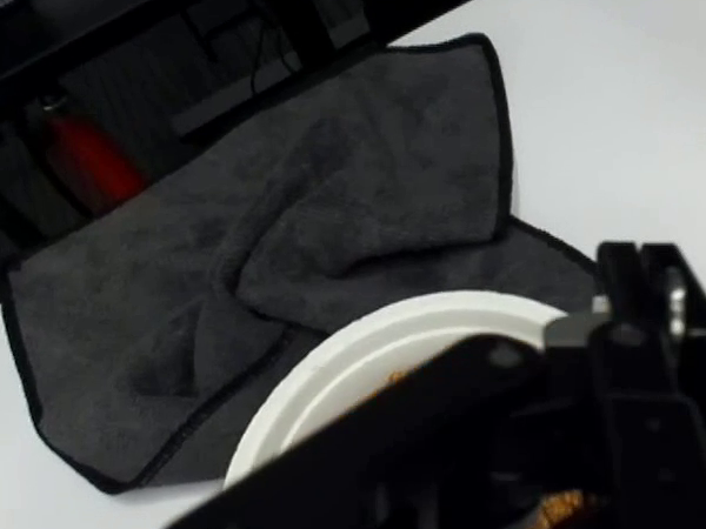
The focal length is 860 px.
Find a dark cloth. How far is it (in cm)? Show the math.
Location: (332, 214)
Edge pixels: (26, 387), (511, 164)
Apparent size = √((511 − 26)² + (387 − 164)²) = 534 px
True size ≈ 25.4 cm
Distance = focal length × true size ÷ apparent size = 860 × 25.4 ÷ 534 = 40.9 cm
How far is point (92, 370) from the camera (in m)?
0.407
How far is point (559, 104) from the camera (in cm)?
45.0
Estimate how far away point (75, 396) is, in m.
0.389
